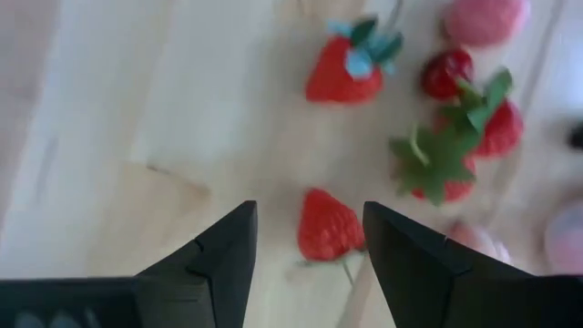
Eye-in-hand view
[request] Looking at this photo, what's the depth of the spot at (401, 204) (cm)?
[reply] about 16.0 cm
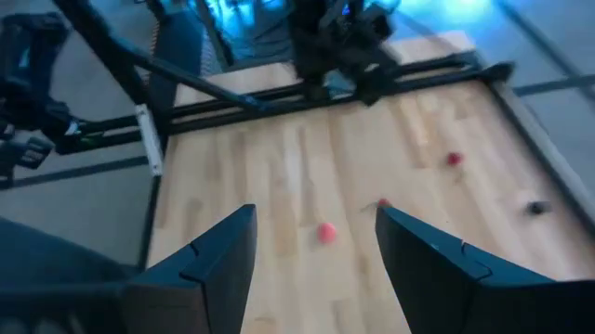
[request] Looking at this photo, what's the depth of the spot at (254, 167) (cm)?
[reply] about 62.6 cm
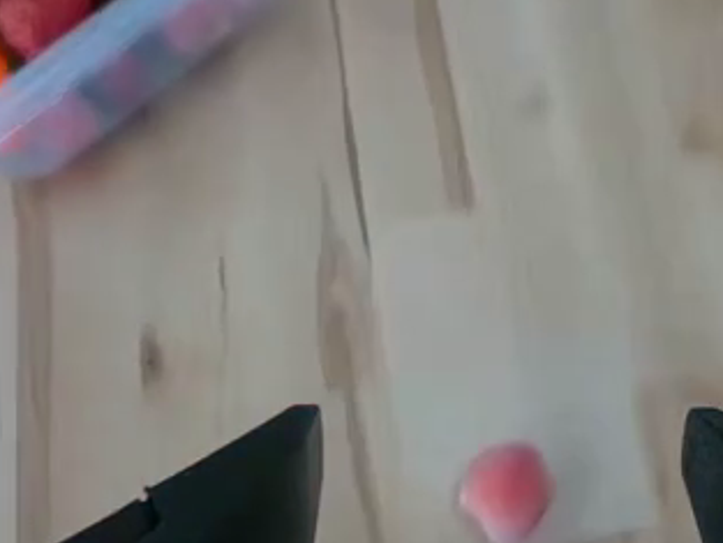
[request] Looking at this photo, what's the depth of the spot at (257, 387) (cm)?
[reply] about 28.1 cm
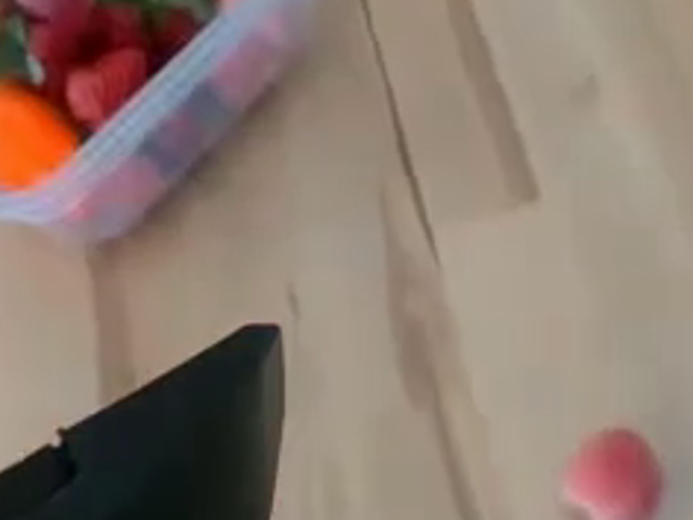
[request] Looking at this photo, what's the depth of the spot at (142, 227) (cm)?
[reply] about 39.7 cm
